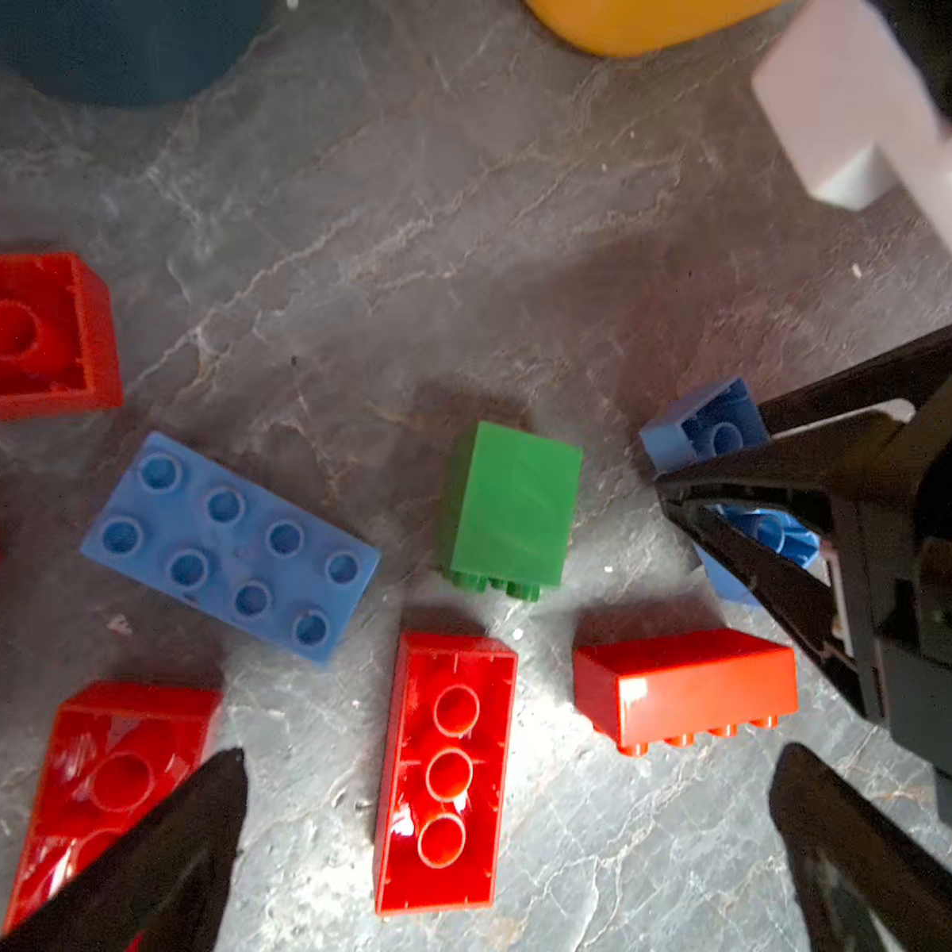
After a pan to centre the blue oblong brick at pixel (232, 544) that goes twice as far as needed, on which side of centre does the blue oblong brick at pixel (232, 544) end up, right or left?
Right
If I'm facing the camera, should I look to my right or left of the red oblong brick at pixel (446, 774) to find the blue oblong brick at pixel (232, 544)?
Right
